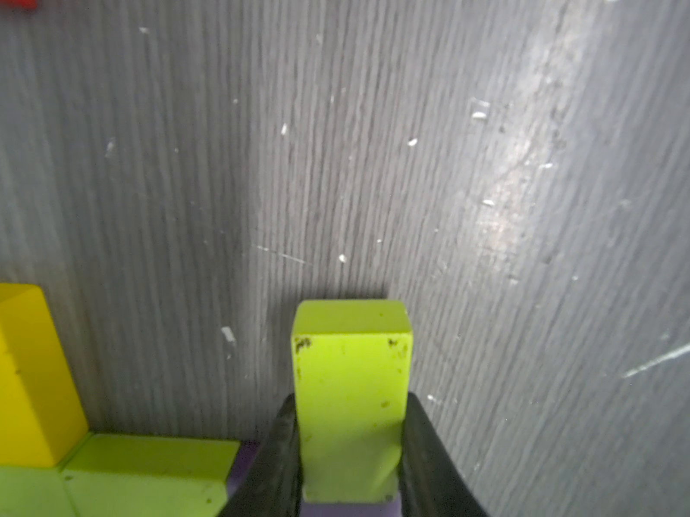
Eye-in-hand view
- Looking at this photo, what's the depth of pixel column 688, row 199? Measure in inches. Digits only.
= 3.0
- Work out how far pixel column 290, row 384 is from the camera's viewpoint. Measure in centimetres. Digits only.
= 10.4
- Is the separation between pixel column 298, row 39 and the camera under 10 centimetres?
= Yes
